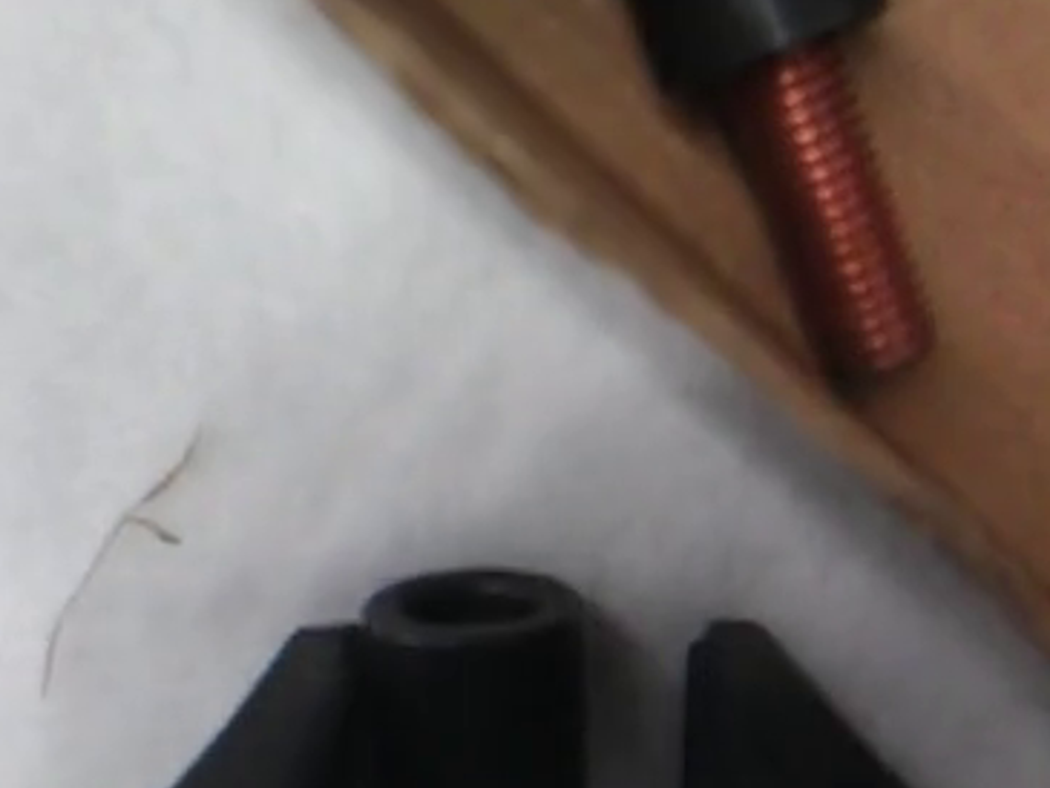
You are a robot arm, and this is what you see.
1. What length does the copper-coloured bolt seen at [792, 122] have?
Roughly 0.026 meters.
